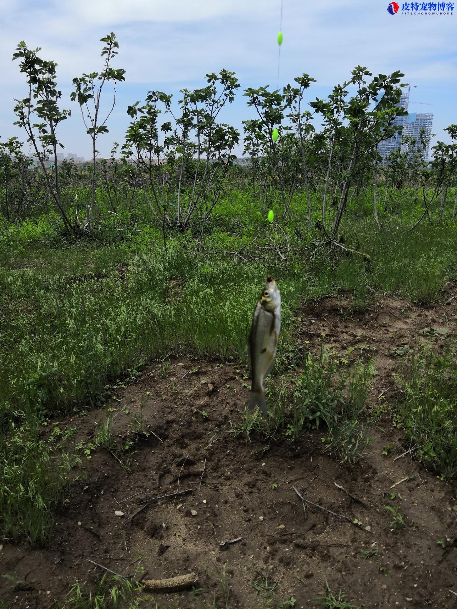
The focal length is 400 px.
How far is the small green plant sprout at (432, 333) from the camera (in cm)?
455.5
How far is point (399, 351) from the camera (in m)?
4.05
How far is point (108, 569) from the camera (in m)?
2.21
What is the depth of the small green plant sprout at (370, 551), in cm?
221.9
